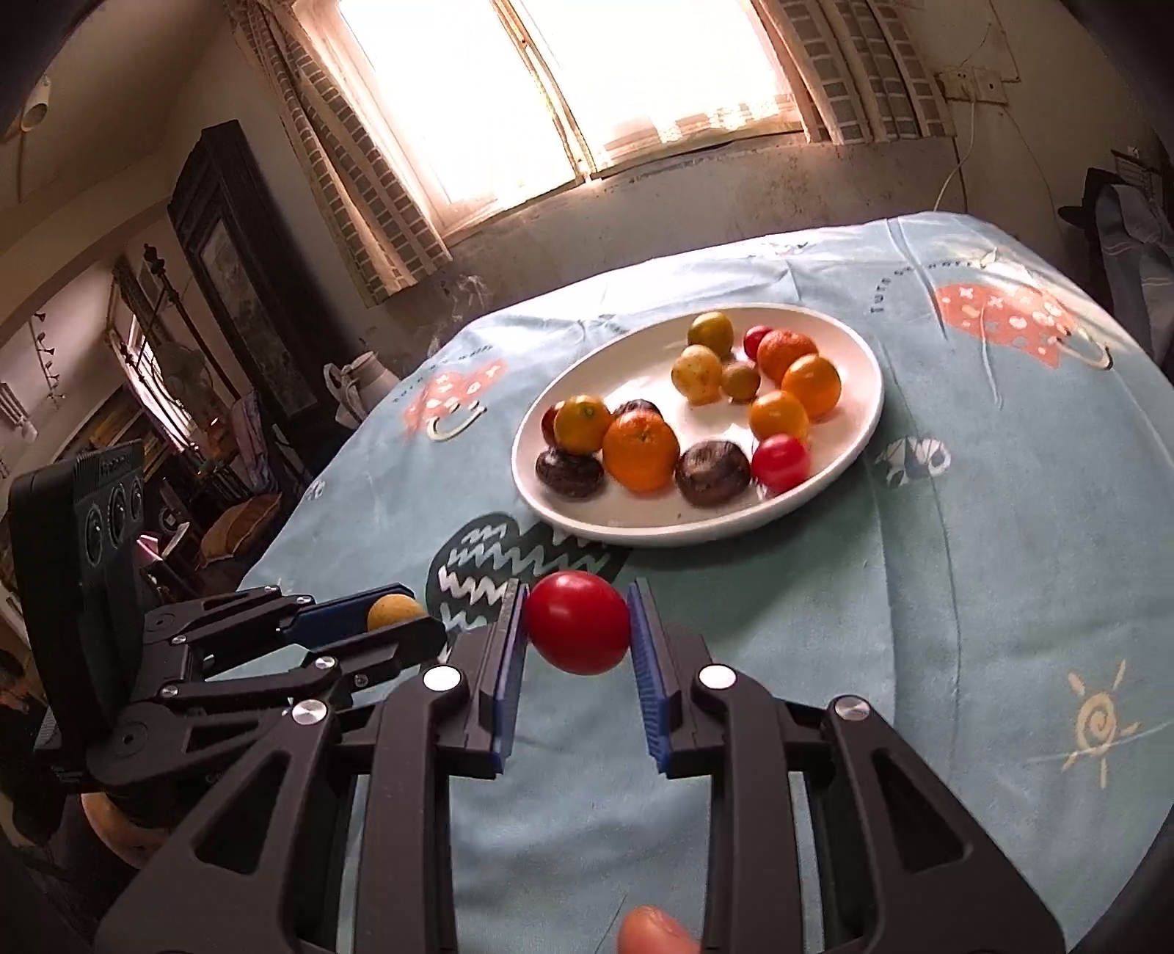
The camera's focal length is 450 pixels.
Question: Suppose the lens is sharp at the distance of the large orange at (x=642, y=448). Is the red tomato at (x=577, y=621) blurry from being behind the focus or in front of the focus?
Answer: in front of the focus

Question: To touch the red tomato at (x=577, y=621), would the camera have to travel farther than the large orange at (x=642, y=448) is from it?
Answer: no

